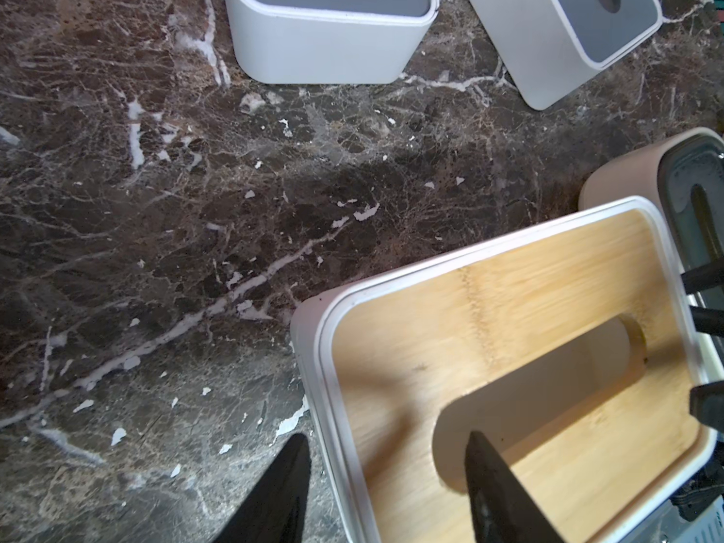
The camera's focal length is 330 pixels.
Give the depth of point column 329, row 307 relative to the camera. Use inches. 4.1 inches, roughly.
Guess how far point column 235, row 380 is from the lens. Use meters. I'd say 0.204 meters.
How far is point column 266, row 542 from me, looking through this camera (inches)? Point column 266, row 542 sits about 2.6 inches away.
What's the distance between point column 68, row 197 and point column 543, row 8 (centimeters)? It comes to 33.1 centimeters.
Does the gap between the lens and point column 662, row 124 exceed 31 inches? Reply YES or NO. NO
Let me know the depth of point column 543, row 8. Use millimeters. Roughly 230 millimeters.
